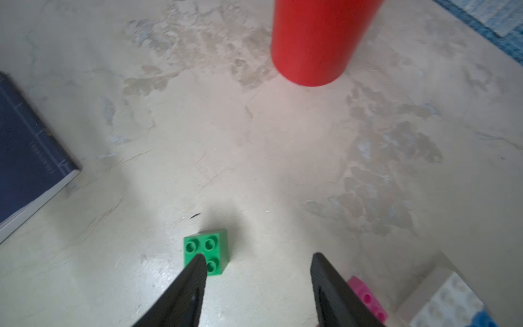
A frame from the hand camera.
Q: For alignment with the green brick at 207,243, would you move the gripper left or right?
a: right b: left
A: b
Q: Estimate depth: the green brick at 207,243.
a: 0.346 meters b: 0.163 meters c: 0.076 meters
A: b
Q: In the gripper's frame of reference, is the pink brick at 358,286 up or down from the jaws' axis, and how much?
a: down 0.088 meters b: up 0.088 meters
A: a
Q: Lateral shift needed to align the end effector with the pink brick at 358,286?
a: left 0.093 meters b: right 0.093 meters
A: b
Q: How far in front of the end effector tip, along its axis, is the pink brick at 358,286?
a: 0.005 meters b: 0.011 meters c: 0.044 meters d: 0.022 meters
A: c
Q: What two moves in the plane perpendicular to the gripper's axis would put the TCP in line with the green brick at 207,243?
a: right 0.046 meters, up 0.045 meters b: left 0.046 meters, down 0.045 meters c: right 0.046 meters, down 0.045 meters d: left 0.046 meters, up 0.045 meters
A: b
